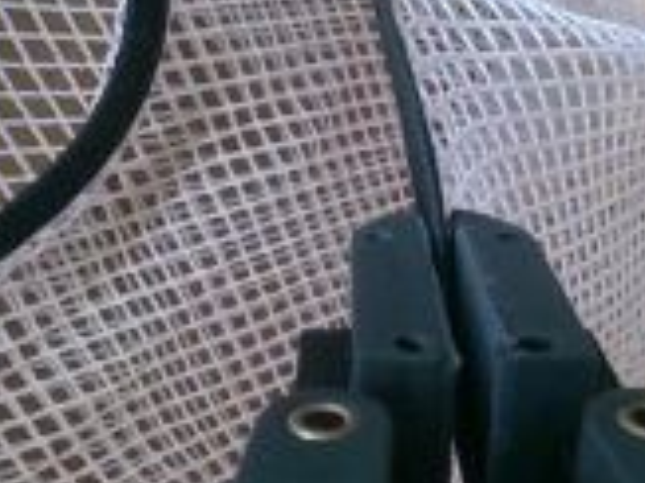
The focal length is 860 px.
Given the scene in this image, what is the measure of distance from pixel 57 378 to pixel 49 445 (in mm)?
13

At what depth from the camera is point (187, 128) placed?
0.565 ft

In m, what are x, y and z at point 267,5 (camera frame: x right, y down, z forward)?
(-0.011, -0.048, 0.176)

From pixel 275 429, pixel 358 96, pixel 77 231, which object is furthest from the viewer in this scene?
pixel 358 96

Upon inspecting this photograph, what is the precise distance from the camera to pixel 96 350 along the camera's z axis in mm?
168

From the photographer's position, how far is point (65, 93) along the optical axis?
0.158 m

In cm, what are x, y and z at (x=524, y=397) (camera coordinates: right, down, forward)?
(2.0, 1.5, 8.3)

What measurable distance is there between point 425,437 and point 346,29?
0.119 m

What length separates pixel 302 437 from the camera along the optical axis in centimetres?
7.4

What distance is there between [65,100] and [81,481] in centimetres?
7.3

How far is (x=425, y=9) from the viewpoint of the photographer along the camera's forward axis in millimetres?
172

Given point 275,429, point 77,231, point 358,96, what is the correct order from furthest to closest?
point 358,96 → point 77,231 → point 275,429

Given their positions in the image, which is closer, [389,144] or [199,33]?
[199,33]

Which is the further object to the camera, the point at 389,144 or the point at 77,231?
the point at 389,144

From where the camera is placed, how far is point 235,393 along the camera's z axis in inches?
7.11

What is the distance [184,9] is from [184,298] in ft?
0.187

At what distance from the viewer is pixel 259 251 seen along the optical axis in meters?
0.180

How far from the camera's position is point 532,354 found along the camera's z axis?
82mm

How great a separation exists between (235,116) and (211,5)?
2.2 centimetres

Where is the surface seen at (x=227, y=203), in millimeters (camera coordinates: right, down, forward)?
(-19, -8, 178)

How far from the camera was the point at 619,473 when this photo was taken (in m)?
0.069
